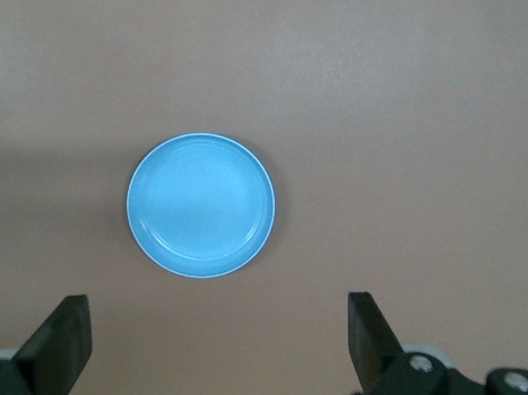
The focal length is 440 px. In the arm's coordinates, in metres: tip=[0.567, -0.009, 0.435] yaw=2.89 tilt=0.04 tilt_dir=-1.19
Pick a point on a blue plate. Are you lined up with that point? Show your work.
Blue plate: pixel (200, 204)
Where the gripper would land: (246, 159)
Offset right in the image ≈ -0.063 m
Offset up in the image ≈ -0.063 m
Image right, in the arm's axes = (cos(yaw), sin(yaw)) = (cos(2.89), sin(2.89)) = (-0.969, 0.249)
Image up, in the arm's axes = (-sin(yaw), cos(yaw)) = (-0.249, -0.969)
Move = offset right × image right + offset up × image up = -0.063 × (-0.969, 0.249) + (-0.063) × (-0.249, -0.969) = (0.077, 0.045) m
Target = tip + move = (0.567, -0.009) + (0.077, 0.045) = (0.644, 0.036) m
Distance to move = √(0.077² + 0.045²) = 0.089 m
Lined up (within 0.02 m)? 0.089 ≥ 0.02, so no
